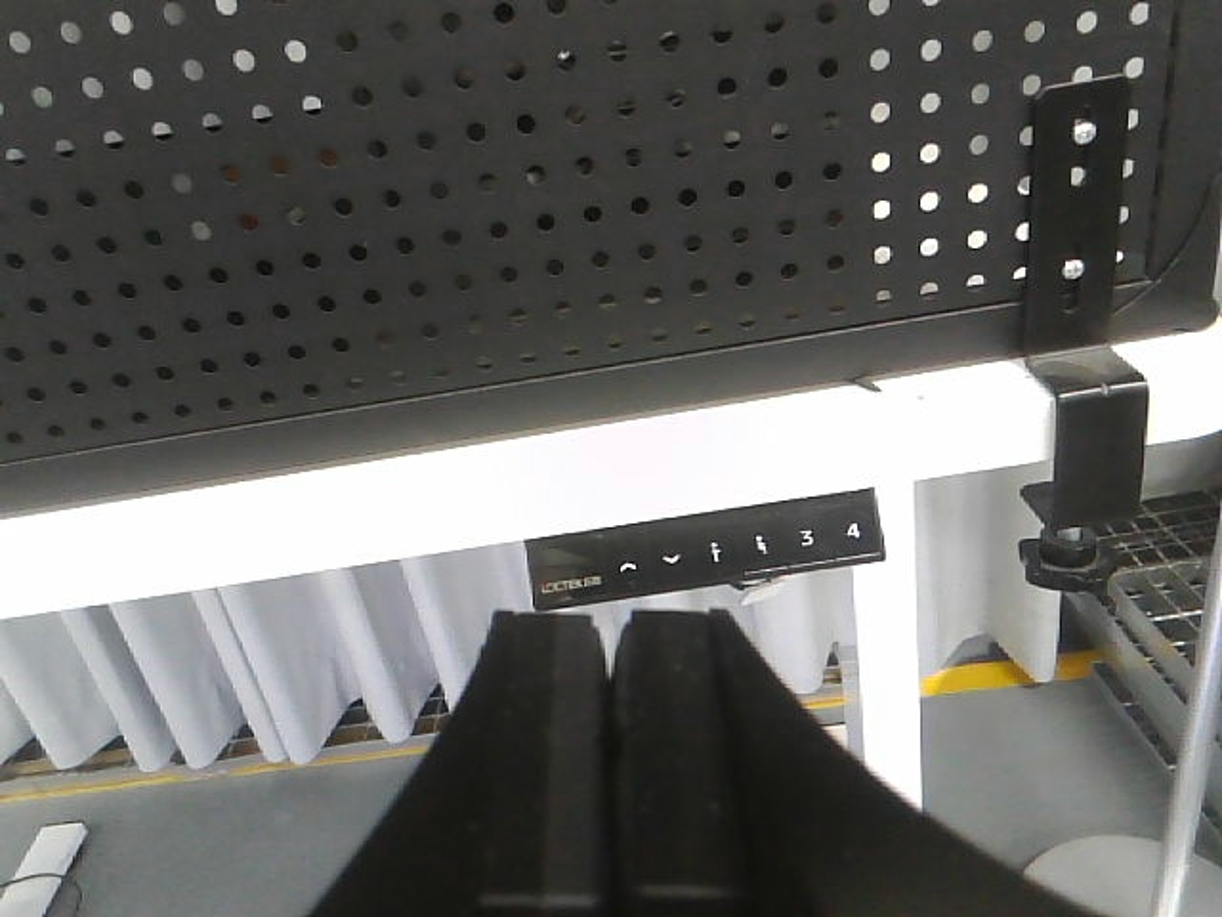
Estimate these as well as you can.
<question>Determine the length of the desk-height control panel. Answer in centimeters. Number only.</question>
<answer>12.7</answer>
<question>How broad is the desk-height control panel? Answer in centimeters. Number only.</question>
<answer>2.6</answer>
